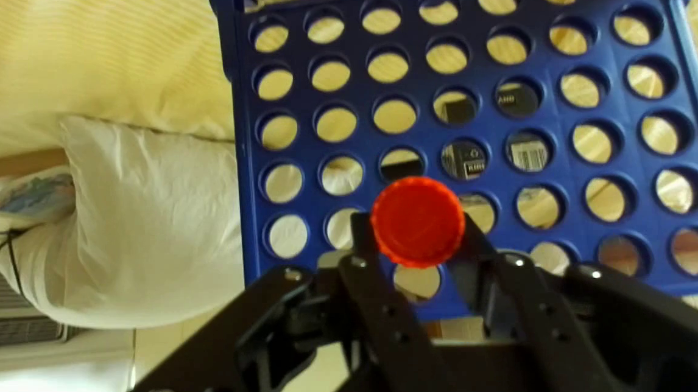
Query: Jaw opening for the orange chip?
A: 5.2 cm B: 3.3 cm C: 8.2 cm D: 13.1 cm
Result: B
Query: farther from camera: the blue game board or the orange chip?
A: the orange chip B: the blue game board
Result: B
